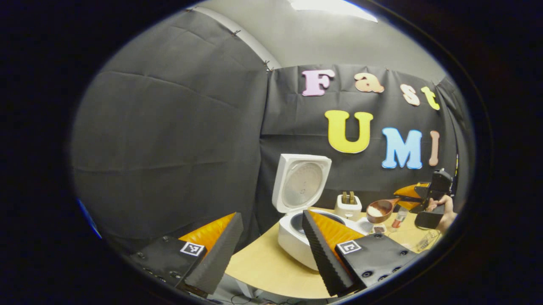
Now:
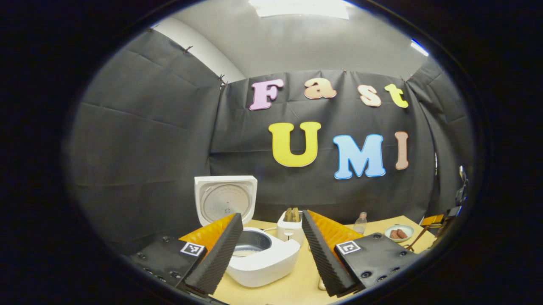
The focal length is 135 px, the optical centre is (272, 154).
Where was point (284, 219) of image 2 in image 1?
[342, 202]
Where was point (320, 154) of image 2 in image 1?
[371, 143]
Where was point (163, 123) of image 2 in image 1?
[218, 100]
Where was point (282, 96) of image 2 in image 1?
[334, 85]
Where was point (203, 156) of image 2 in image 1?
[256, 137]
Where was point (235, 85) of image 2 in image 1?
[283, 71]
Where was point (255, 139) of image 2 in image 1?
[309, 124]
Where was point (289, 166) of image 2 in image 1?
[344, 152]
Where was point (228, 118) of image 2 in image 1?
[280, 102]
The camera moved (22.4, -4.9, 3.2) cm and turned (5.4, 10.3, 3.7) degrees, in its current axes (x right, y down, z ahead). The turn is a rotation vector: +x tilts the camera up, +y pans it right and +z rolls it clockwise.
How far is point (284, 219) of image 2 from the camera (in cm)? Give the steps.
Same point in image 1: (342, 202)
Lens distortion: too large to triangulate
Depth ≈ 63.9 cm
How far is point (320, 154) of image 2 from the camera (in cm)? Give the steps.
Same point in image 1: (371, 143)
Lens distortion: too large to triangulate
Depth ≈ 82.8 cm
